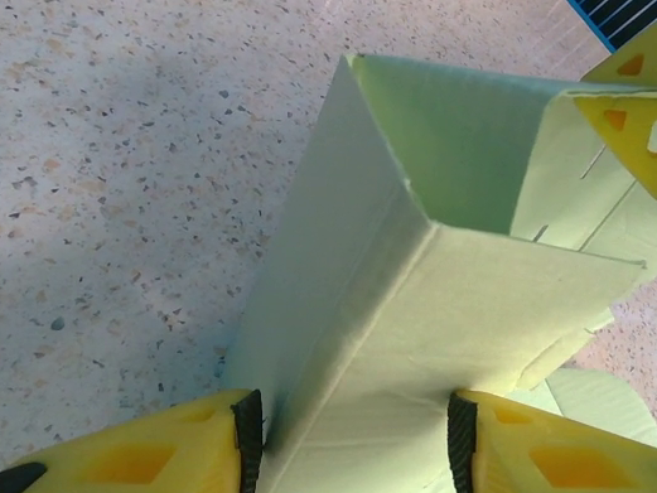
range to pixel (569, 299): 8.3 centimetres
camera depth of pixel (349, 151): 8.7 centimetres
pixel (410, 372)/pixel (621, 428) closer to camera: Pixel (410, 372)
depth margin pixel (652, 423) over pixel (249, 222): 6.9 centimetres
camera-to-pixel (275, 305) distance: 11.2 centimetres
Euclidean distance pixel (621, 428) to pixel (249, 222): 20.2 centimetres
